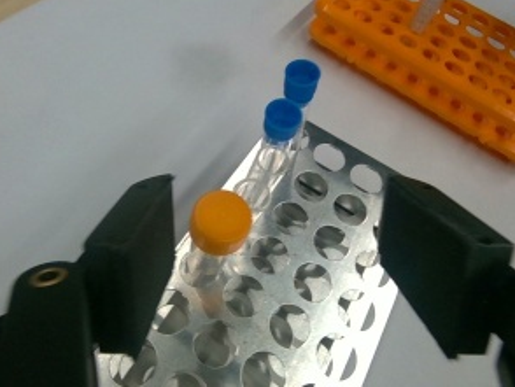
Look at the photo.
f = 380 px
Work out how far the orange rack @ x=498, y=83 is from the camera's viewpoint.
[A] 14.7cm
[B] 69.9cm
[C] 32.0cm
C
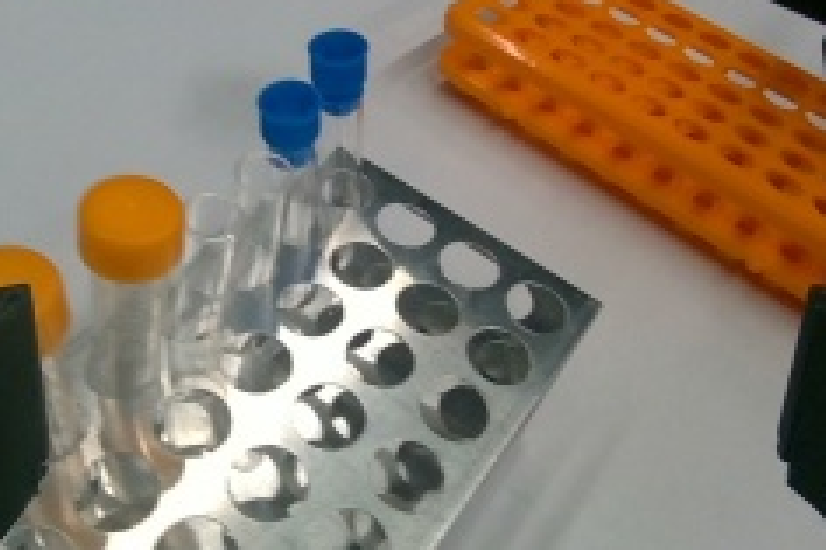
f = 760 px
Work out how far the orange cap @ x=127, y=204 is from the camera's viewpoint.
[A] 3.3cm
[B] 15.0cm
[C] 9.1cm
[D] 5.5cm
B
